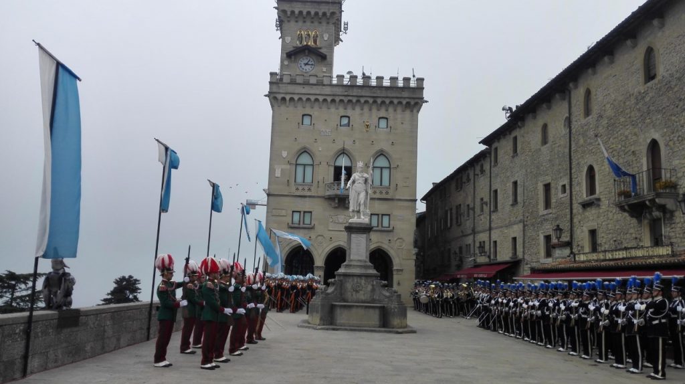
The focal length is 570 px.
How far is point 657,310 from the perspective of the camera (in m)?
11.9

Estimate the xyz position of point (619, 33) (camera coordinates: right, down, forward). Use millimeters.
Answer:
(11253, -6436, 23219)

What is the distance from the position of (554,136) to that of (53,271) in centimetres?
2651

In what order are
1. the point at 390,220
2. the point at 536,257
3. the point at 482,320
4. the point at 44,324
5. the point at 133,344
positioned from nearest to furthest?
the point at 44,324
the point at 133,344
the point at 482,320
the point at 536,257
the point at 390,220

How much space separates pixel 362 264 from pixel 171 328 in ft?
37.9

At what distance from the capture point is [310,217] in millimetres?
44625

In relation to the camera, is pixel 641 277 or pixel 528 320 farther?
pixel 528 320

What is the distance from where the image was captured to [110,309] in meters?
12.8

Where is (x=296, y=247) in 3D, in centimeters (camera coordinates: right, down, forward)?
(-367, 435, 4500)

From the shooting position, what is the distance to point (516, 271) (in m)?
34.9

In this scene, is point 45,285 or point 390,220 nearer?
point 45,285

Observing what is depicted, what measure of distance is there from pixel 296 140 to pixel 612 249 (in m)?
27.8

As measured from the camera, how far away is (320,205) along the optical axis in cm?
4472

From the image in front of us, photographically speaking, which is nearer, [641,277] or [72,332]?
[72,332]

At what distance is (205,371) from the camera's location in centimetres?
1060

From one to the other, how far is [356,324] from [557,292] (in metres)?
7.05

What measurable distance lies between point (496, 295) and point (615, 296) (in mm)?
10673

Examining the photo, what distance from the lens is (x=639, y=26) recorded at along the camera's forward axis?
22438mm

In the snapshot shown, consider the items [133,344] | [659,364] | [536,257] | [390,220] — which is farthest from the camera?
[390,220]

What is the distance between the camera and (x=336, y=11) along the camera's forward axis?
5003 centimetres

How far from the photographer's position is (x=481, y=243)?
41.9m

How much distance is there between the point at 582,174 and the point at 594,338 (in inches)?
486

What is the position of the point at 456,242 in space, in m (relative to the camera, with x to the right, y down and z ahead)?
(9.87, 4.37, 49.41)
